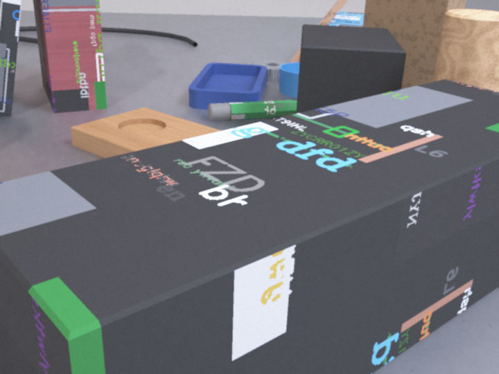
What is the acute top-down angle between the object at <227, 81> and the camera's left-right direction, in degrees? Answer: 84 deg
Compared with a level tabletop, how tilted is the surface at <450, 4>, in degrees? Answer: 89 deg
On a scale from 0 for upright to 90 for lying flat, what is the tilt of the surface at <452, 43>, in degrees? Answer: 0 deg
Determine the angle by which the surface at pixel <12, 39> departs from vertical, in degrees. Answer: 0 deg
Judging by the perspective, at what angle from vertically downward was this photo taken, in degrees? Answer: 66 deg
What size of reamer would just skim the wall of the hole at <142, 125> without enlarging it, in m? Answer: 0.026 meters
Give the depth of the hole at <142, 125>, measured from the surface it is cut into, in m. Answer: 0.003 meters
